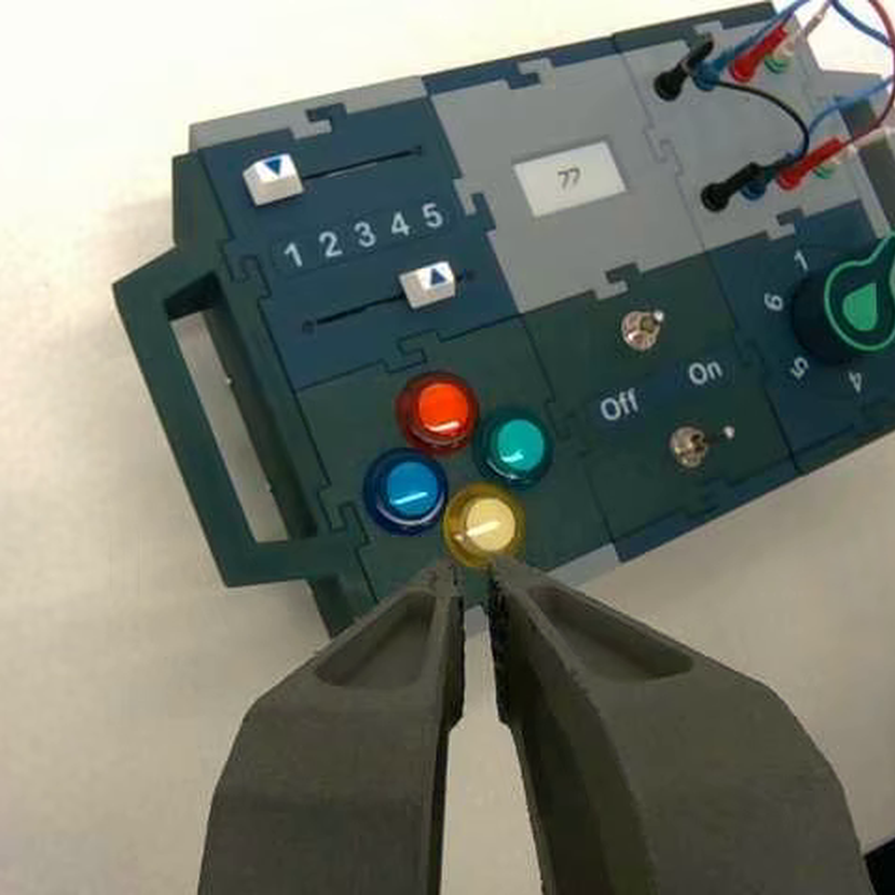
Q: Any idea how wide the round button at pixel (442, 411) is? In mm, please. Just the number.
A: 31
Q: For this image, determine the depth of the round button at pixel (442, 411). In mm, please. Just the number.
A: 309
